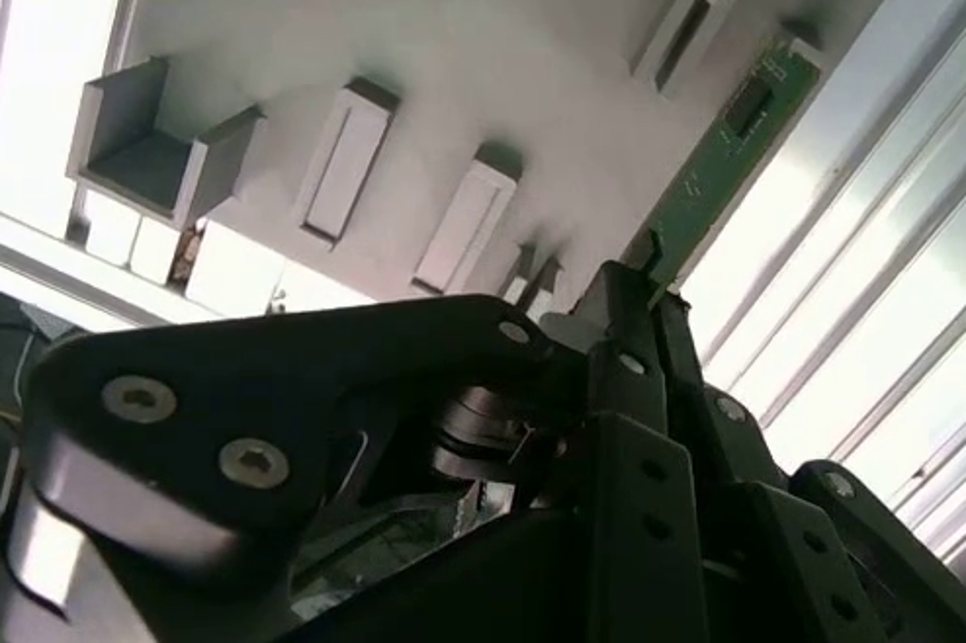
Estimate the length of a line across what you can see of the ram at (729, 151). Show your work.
True size ≈ 4.6 cm
Edges: (661, 244), (800, 56)
Size in pixels = √((800 - 661)² + (244 - 56)²) = 234 px
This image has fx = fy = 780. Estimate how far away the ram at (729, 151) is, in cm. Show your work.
Depth = focal length × true size / size in pixels = 780 × 4.6 / 234 = 15.3 cm
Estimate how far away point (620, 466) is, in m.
0.09
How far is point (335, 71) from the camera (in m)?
0.26
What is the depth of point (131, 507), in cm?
6.6
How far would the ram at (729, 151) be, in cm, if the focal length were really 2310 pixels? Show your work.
Depth = focal length × true size / size in pixels = 2310 × 4.6 / 234 = 45.4 cm
